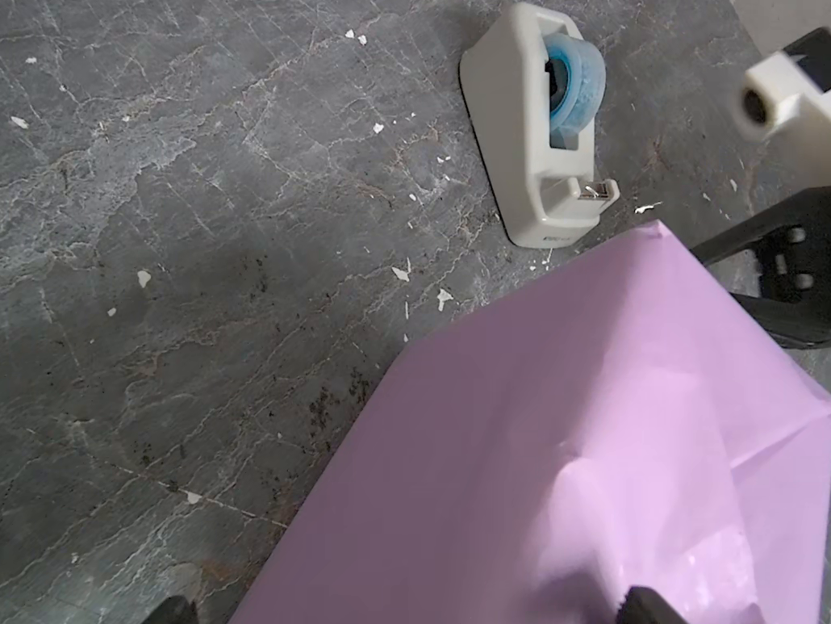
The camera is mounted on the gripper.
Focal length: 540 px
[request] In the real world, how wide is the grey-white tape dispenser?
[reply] About 2.6 in.
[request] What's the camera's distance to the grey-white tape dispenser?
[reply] About 11.2 in.
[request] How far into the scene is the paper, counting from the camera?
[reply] About 3.6 in.
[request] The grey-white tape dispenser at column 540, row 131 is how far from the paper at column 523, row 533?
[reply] About 9.3 in.
